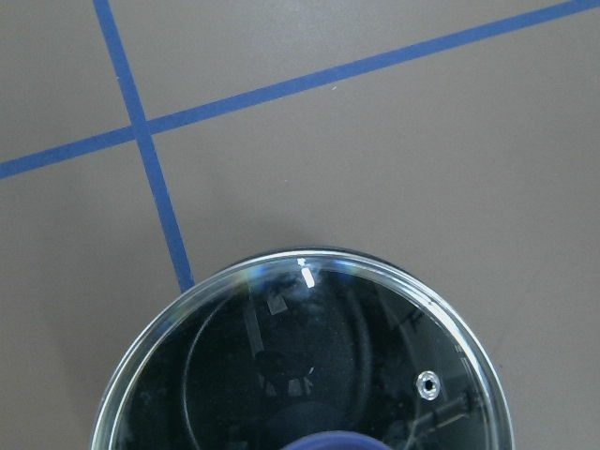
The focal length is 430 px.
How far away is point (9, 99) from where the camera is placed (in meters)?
0.285

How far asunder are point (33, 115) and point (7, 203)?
60 mm

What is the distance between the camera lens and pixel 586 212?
30.1 centimetres

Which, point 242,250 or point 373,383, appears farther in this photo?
point 242,250

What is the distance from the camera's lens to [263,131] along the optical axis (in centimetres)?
29.3

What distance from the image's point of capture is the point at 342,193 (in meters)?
0.292

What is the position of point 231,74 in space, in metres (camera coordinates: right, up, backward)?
(-0.047, 0.103, -0.295)

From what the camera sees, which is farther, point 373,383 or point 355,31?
point 355,31

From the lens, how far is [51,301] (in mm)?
276

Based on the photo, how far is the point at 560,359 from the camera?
0.953ft

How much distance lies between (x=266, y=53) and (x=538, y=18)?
197mm

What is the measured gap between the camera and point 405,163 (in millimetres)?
296

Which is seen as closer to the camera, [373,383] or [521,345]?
[373,383]

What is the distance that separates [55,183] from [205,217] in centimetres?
9.9

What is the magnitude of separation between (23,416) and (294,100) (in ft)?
0.871

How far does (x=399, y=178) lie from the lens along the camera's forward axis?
0.295 m

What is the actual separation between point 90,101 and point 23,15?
0.248 feet

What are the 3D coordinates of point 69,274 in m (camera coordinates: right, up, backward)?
(-0.147, -0.030, -0.278)

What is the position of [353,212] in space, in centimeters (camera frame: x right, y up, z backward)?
(3.6, 1.0, -29.1)

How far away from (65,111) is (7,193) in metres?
0.065

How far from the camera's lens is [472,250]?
0.294 m
